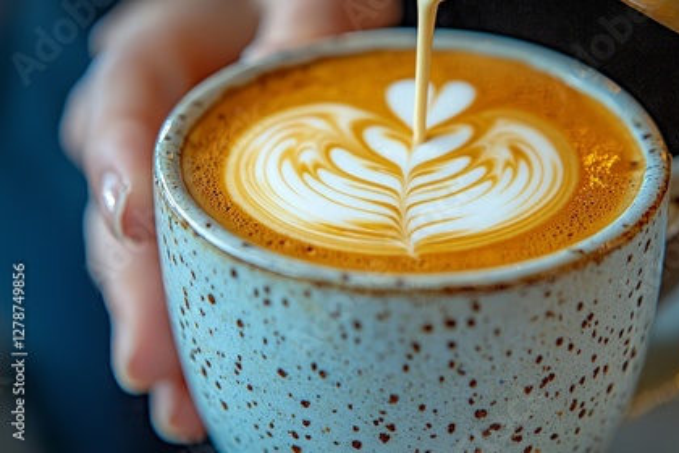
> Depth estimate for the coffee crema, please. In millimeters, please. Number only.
275
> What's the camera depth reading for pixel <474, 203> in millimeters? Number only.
271
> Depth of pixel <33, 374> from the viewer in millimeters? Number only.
397
